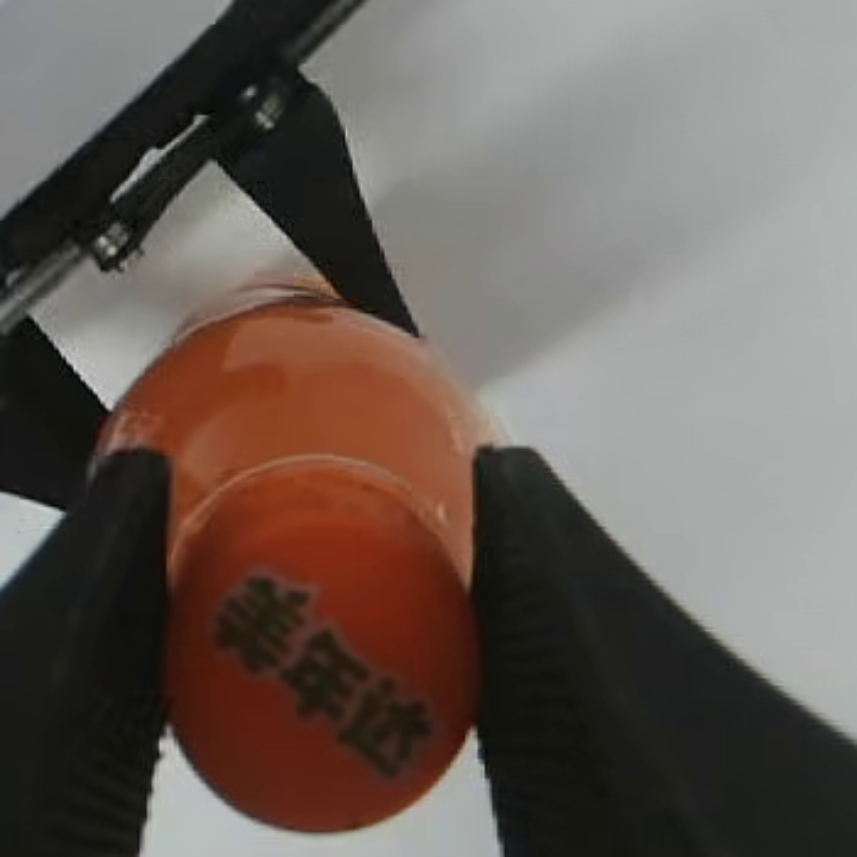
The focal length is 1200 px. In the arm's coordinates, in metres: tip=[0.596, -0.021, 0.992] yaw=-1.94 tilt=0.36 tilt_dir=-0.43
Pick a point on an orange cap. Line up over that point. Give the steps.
Orange cap: pixel (324, 654)
Where the gripper would land: (326, 545)
Offset right in the image ≈ -0.001 m
Offset up in the image ≈ -0.006 m
Image right, in the arm's axes = (cos(yaw), sin(yaw)) = (cos(-1.94), sin(-1.94)) = (-0.361, -0.933)
Image up, in the arm's axes = (-sin(yaw), cos(yaw)) = (0.933, -0.361)
Move = offset right × image right + offset up × image up = -0.001 × (-0.361, -0.933) + (-0.006) × (0.933, -0.361) = (-0.005, 0.003) m
Target = tip + move = (0.596, -0.021) + (-0.005, 0.003) = (0.591, -0.018) m
Distance to move = √((-0.005)² + 0.003²) = 0.006 m
Lined up already (within 0.02 m)? 0.006 < 0.02, so yes
